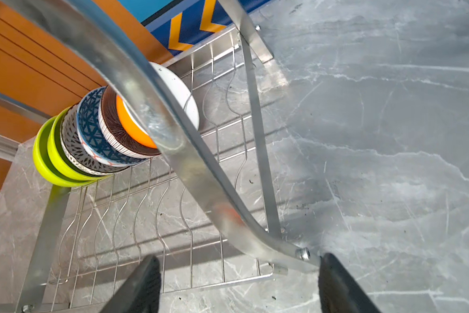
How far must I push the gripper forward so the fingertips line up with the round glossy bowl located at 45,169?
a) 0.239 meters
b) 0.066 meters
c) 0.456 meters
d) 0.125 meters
a

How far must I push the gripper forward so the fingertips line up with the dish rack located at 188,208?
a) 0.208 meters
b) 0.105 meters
a

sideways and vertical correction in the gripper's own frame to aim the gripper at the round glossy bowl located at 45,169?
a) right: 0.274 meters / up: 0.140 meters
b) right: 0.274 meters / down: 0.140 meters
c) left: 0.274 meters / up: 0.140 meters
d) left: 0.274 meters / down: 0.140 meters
d

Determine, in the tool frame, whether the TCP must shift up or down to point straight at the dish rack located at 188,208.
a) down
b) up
a

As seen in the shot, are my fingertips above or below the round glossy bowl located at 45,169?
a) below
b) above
a

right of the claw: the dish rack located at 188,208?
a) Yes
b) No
b

